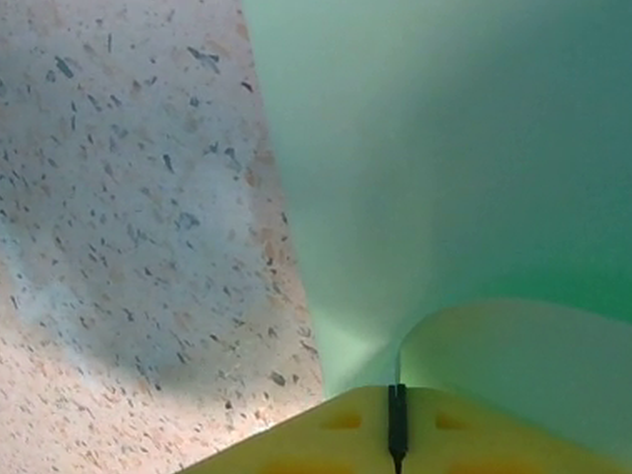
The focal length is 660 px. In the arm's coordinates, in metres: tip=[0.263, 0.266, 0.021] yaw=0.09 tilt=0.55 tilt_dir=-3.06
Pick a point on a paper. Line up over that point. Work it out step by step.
Paper: pixel (606, 24)
Where the gripper would land: (441, 370)
Error right in the image ≈ 0.018 m
Error up in the image ≈ 0.057 m
Image right, in the arm's axes = (cos(yaw), sin(yaw)) = (cos(0.09), sin(0.09)) = (0.996, 0.090)
Image up, in the arm's axes = (-sin(yaw), cos(yaw)) = (-0.090, 0.996)
Move = error right × image right + error up × image up = 0.018 × (0.996, 0.090) + 0.057 × (-0.090, 0.996) = (0.013, 0.058) m
New position = tip + move = (0.263, 0.266) + (0.013, 0.058) = (0.276, 0.324) m
Distance to move = √(0.013² + 0.058²) = 0.059 m
Lined up before the move (within 0.02 m)? 0.059 ≥ 0.02, so no
